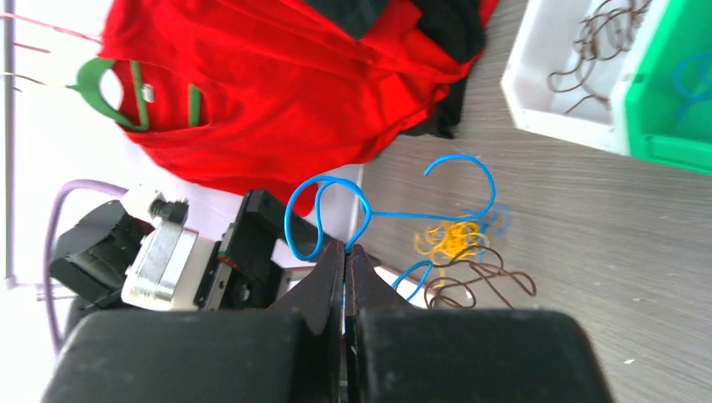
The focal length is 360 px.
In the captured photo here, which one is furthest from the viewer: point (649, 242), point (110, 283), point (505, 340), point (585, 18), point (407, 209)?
point (407, 209)

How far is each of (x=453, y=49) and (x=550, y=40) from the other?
0.436ft

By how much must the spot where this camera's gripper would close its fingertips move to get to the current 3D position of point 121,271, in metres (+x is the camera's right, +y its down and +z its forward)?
(-0.171, 0.031, 0.123)

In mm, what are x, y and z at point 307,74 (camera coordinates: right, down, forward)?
(-58, -174, 479)

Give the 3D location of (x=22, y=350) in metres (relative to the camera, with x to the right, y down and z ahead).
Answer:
(-0.439, 0.193, 0.480)

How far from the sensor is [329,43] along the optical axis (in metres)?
0.427

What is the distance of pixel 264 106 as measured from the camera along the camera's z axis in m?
0.507

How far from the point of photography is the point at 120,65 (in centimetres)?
41.4

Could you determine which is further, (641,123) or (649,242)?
(649,242)

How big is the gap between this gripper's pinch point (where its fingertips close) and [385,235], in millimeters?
526

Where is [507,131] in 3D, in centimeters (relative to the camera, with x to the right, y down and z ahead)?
(19.6, -9.4, 45.5)

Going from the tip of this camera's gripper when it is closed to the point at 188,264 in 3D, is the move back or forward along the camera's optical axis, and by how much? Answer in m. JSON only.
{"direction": "forward", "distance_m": 0.101}

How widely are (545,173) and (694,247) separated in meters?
0.148

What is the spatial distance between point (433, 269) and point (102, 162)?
56.5 centimetres

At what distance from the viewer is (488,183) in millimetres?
477

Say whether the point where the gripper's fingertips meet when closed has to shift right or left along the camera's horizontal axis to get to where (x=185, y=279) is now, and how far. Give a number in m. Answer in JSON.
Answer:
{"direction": "left", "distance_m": 0.111}

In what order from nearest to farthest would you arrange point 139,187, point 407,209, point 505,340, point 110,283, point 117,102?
point 505,340 → point 139,187 → point 110,283 → point 117,102 → point 407,209

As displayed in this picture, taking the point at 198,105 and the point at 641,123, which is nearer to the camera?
the point at 641,123

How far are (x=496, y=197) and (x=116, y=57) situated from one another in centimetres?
47.0

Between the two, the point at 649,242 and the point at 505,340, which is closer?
the point at 505,340

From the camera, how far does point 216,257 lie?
27.3cm

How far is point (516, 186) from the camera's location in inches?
17.36

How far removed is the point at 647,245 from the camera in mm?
323

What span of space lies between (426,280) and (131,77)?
49.0 cm

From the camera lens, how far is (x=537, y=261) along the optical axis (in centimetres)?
41.3

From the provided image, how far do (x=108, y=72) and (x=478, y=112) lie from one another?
18.80 inches

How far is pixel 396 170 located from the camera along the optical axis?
65.1cm
